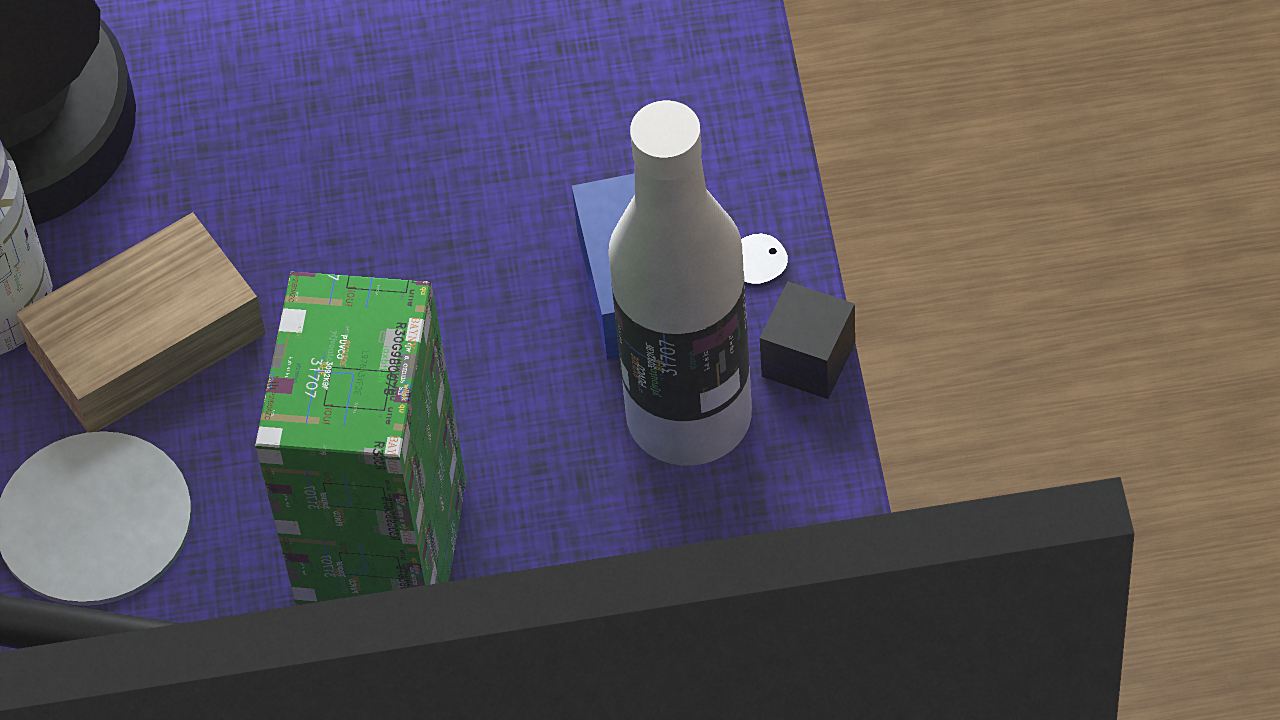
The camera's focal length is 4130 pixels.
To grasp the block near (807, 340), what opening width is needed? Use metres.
0.04m wide.
